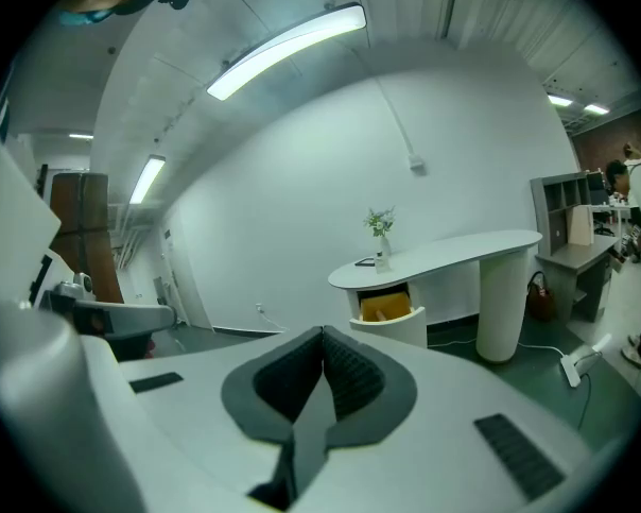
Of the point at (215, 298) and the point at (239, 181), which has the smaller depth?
the point at (239, 181)
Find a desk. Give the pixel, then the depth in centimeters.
(451, 259), 57.4 cm
